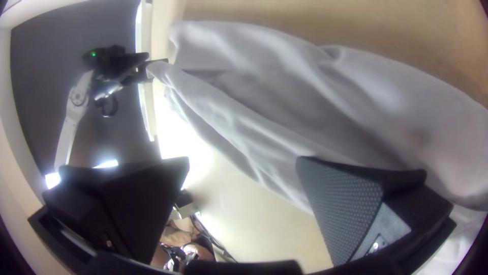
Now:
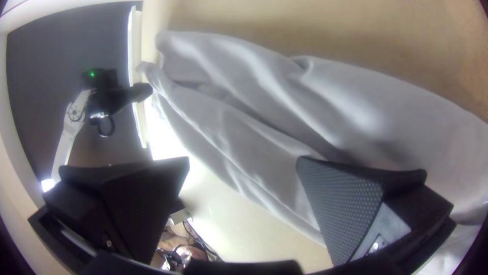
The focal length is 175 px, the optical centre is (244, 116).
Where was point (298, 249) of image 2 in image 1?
[315, 240]
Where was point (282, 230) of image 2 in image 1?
[300, 221]
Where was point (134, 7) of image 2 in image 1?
[144, 1]
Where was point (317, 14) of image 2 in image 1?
[344, 7]
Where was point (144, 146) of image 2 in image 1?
[152, 139]
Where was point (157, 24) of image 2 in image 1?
[170, 15]
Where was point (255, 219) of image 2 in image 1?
[272, 211]
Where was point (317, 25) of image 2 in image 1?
[344, 17]
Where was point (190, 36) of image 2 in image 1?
[210, 25]
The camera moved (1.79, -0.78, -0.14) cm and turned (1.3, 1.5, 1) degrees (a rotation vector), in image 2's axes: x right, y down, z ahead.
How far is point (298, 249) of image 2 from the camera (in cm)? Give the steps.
Match in image 1: (315, 240)
Lens distortion: too large to triangulate
Depth ≈ 15.2 cm
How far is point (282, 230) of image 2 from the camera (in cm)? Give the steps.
Match in image 1: (300, 221)
Lens distortion: too large to triangulate
Depth ≈ 16.4 cm
